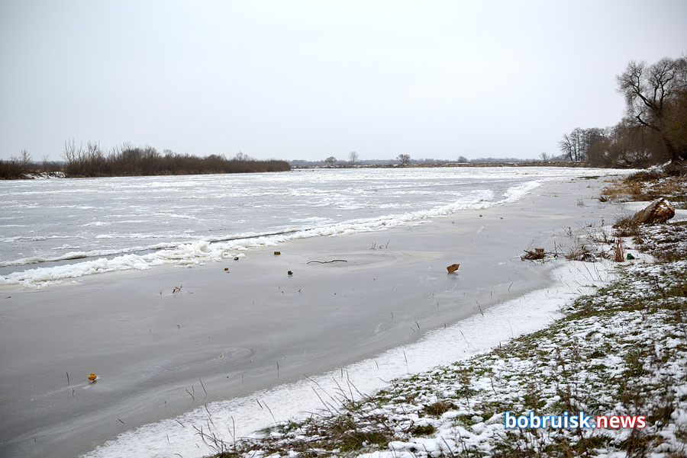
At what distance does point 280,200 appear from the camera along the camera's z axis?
26.8 metres

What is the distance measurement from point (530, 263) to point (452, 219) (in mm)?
7558

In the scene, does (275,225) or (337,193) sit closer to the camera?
(275,225)

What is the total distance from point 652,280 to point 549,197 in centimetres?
2133

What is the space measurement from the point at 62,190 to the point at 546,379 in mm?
40990

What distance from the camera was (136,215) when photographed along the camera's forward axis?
19438mm

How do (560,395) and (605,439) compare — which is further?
(560,395)

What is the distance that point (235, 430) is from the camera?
12.1 feet

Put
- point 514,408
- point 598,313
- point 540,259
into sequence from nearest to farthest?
point 514,408
point 598,313
point 540,259

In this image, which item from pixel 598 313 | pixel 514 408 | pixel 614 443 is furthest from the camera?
pixel 598 313

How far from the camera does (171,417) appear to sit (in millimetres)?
4004

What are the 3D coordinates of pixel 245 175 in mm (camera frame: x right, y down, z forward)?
(-16184, -8816, 73812)

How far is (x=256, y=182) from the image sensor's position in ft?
161

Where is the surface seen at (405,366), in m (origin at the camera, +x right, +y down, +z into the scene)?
(0.67, 1.48, 4.83)

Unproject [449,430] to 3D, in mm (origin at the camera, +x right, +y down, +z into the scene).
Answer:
(749, 1433, 3170)

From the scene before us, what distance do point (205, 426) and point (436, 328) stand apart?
10.9 feet

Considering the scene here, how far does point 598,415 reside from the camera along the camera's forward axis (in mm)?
3141

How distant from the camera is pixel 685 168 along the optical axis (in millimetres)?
31797

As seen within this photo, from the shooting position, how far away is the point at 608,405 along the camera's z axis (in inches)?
128

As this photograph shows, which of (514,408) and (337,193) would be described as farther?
(337,193)

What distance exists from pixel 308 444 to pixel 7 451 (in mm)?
2450

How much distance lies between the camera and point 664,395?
10.2 feet

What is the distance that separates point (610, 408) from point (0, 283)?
32.7ft
